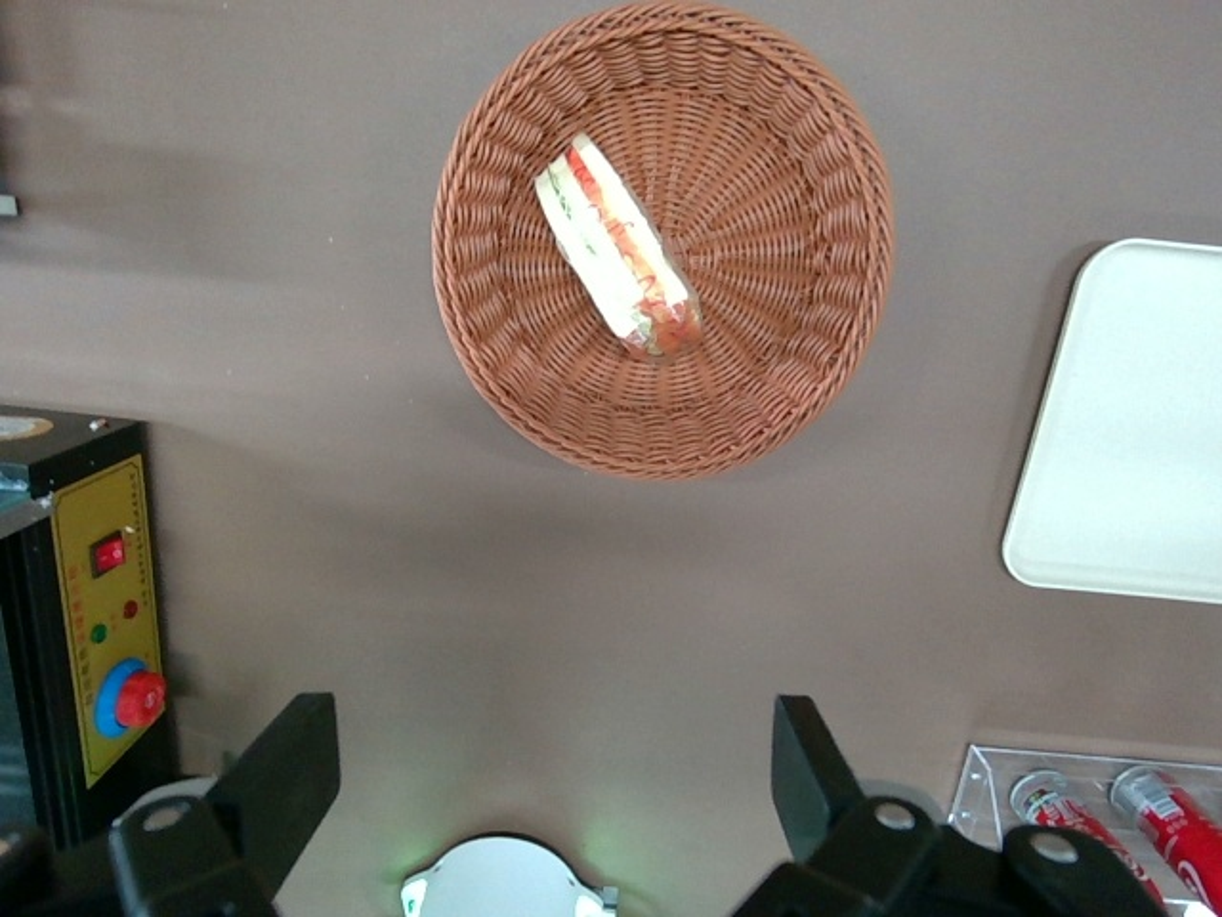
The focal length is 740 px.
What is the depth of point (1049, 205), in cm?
50.9
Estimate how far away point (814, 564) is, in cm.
59.4
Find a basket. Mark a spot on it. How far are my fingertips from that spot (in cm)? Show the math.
Where the fingertips would meet: pixel (561, 705), depth ≈ 16.3 cm
Basket: pixel (736, 138), depth ≈ 48.7 cm
Forward = object depth - fingertip depth = 48.7 - 16.3 = 32.4 cm
Right of the fingertips ≈ 9.1 cm
Down from the fingertips ≈ -27.0 cm
Total distance = sqrt(forward^2 + right^2 + down^2) = sqrt(32.4^2 + 9.1^2 + (-27.0)^2) = 43.1 cm
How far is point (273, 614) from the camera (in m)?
0.61
